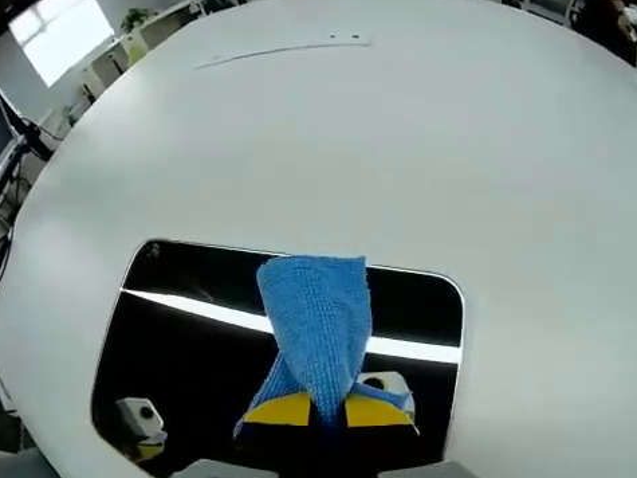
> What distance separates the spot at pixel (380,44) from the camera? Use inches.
11.4 inches.
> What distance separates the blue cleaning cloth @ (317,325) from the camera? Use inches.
3.9 inches.
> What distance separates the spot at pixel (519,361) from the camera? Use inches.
4.4 inches.
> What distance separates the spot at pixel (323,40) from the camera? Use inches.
12.5 inches.
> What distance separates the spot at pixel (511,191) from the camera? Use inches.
6.3 inches.
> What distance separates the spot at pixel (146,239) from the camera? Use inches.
7.6 inches.
